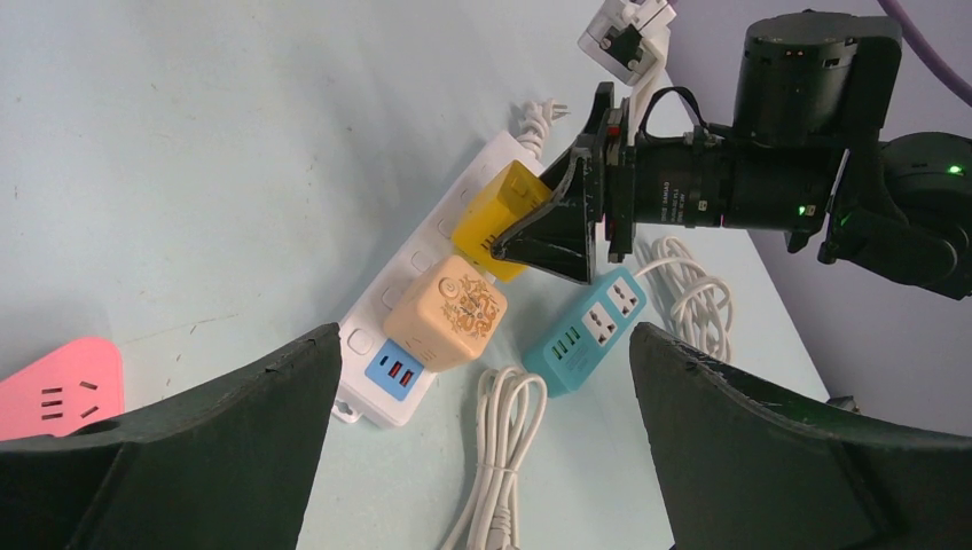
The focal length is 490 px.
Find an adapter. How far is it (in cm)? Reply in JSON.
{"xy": [565, 355], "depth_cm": 43.3}
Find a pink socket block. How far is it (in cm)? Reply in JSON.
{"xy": [62, 394], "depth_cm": 24.6}
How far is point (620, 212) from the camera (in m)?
0.312
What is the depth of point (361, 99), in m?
0.455
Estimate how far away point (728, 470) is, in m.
0.089
